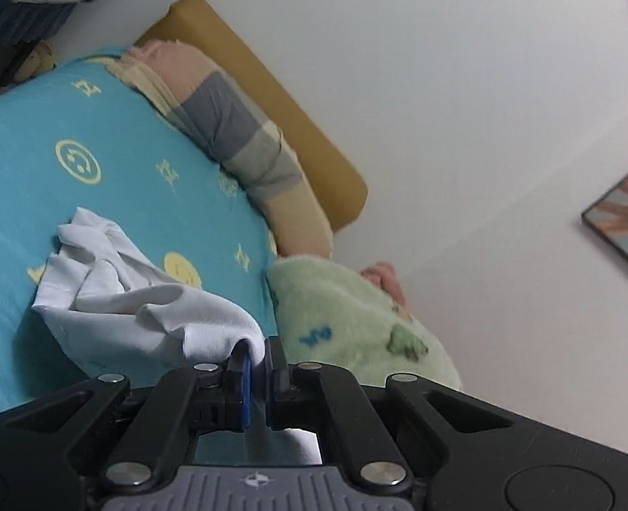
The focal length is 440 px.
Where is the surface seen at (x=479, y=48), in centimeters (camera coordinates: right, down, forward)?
(55.1, -64.8, 121.2)

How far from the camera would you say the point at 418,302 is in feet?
4.79

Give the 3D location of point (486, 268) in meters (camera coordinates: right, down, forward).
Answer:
(0.571, 0.046, 1.361)

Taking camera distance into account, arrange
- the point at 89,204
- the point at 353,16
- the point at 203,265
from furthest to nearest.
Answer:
1. the point at 353,16
2. the point at 203,265
3. the point at 89,204

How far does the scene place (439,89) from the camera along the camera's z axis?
127.6cm

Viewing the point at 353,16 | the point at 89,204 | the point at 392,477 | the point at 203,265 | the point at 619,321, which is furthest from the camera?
the point at 353,16

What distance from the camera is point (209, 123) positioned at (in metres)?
0.83

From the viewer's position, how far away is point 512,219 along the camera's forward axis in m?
1.43

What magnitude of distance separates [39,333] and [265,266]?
0.54 m

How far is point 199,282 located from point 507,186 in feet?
4.12

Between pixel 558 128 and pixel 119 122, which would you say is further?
pixel 558 128

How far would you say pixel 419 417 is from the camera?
3.16 inches

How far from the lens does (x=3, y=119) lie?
39.6 cm

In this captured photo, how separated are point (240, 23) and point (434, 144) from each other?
725 mm

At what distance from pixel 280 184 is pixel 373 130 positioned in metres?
0.53

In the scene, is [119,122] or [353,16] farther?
[353,16]

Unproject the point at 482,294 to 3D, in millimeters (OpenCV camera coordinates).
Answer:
(532, 124, 1293)

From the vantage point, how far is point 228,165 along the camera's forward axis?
895mm

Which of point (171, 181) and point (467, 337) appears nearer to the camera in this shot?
point (171, 181)

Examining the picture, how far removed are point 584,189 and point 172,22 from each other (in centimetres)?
137.7

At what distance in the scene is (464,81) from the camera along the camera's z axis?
1266mm

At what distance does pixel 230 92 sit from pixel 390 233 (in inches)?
32.05

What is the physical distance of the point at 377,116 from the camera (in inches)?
51.59
